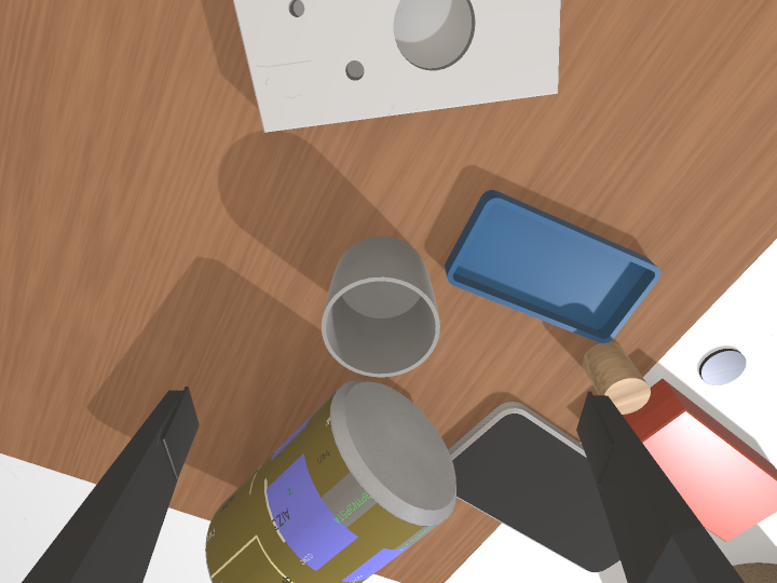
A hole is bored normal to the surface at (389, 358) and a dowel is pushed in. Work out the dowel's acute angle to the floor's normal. 89°.
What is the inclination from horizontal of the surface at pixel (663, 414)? 90°.
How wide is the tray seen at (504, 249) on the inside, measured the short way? 38 millimeters.
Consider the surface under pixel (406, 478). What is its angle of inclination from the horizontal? 90°.
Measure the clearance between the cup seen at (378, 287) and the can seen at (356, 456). 22 millimeters.
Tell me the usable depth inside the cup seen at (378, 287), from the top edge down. 40 millimeters.
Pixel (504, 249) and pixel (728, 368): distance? 138 millimeters.
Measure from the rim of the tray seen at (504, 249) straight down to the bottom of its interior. 8 millimeters.
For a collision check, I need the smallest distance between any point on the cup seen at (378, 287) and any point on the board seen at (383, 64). 51 millimeters.
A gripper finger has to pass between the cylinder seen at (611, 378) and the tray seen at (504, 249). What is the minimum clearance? 8 millimeters.
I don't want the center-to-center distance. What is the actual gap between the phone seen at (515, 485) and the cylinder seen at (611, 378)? 34 millimeters.
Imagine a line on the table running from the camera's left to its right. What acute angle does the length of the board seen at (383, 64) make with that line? 7°.
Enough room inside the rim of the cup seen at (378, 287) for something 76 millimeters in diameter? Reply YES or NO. NO.
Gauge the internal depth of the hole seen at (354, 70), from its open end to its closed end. 10 millimeters.
